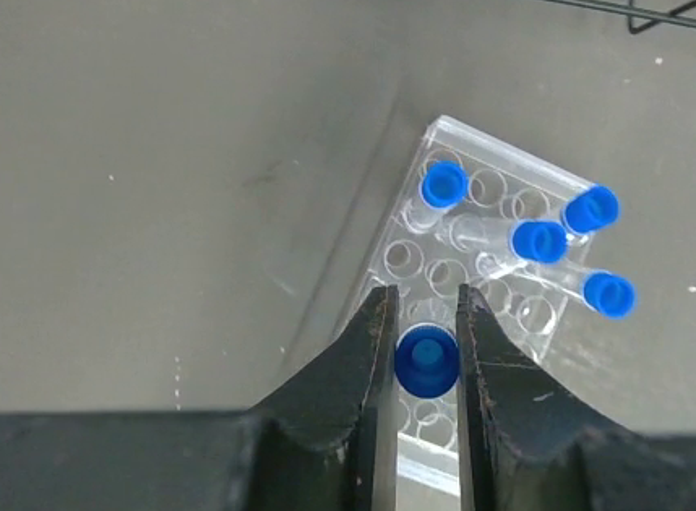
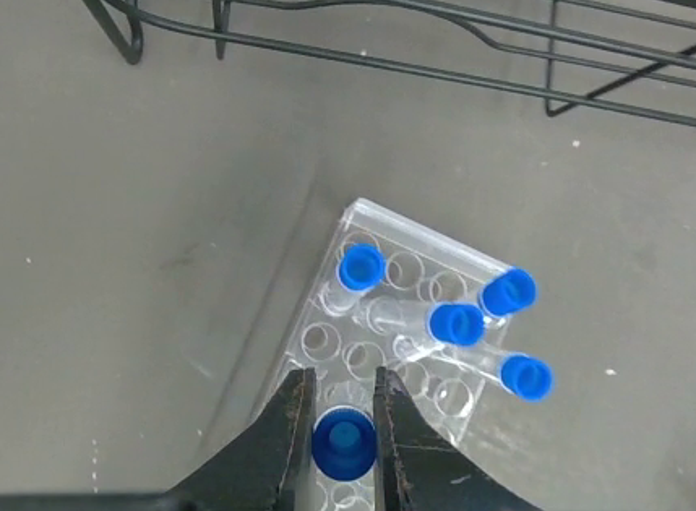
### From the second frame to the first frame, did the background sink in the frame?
no

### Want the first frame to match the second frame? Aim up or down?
up

